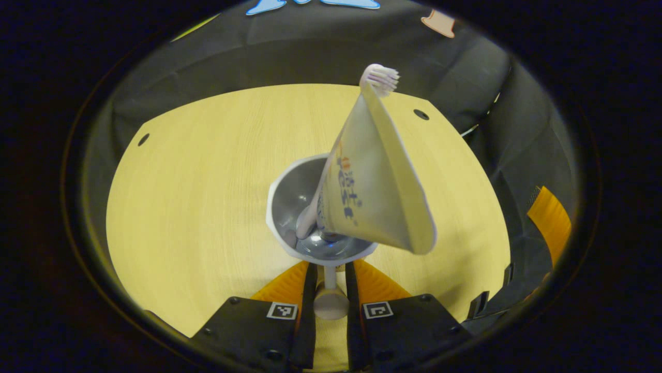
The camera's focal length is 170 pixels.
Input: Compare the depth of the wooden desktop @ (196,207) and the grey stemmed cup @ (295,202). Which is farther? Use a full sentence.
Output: Of the wooden desktop @ (196,207) and the grey stemmed cup @ (295,202), the more remote from the camera is the wooden desktop.
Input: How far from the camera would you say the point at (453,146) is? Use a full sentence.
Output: The camera sees the point at (453,146) at a depth of 41.1cm.
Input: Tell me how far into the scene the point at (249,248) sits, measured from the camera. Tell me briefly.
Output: The point at (249,248) appears at a camera distance of 21.0cm.
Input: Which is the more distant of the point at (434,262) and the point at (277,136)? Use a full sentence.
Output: Between the point at (434,262) and the point at (277,136), the greater distance from the camera belongs to the point at (277,136).
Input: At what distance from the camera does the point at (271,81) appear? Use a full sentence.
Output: The distance from the camera to the point at (271,81) is 41.8cm.
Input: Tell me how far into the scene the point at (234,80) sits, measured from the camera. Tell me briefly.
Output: The scene depth at the point at (234,80) is 37.6cm.
